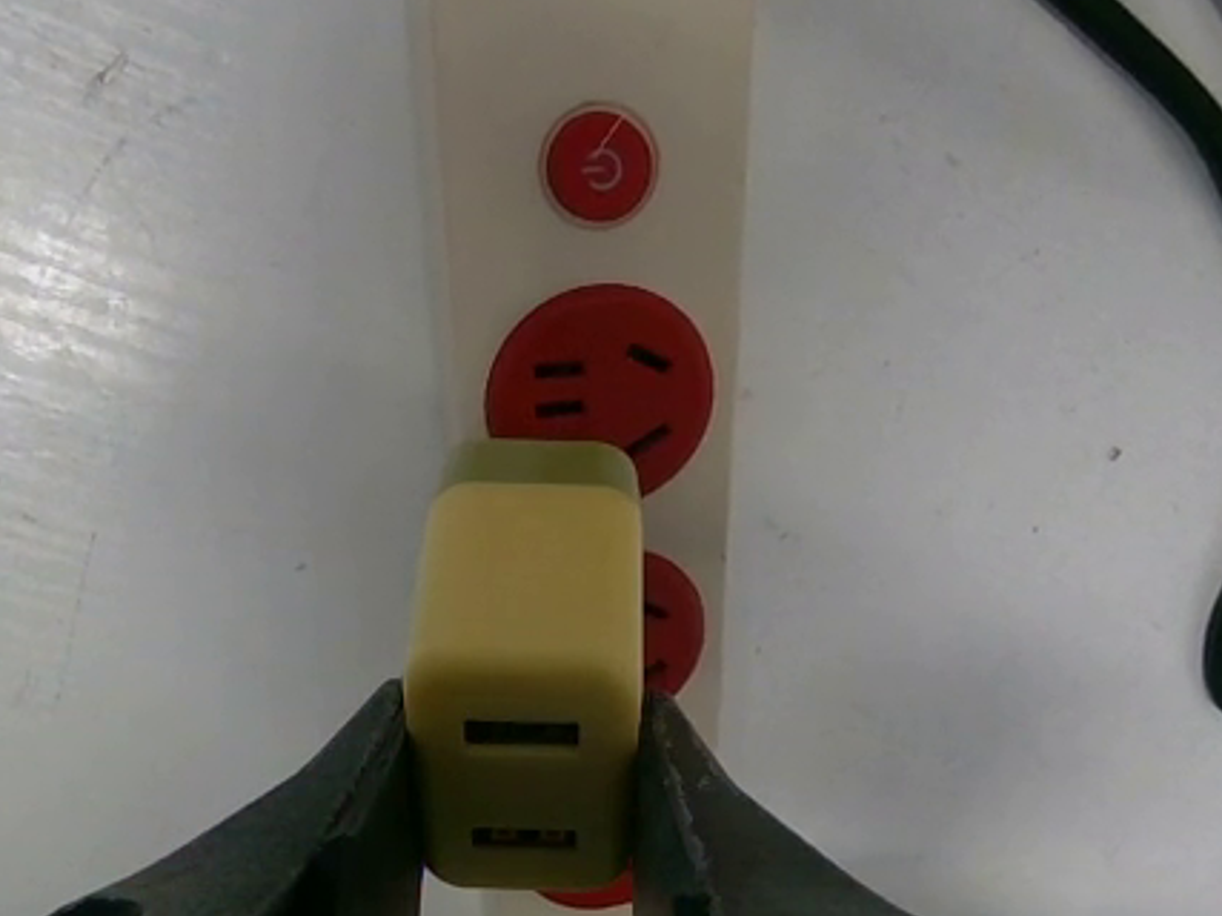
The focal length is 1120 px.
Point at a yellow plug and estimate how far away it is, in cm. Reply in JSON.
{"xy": [525, 656], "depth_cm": 12.8}
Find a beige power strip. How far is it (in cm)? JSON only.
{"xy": [582, 50], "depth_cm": 15.4}
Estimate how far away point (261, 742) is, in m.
0.23
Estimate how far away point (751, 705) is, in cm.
25.2
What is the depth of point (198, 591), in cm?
21.1
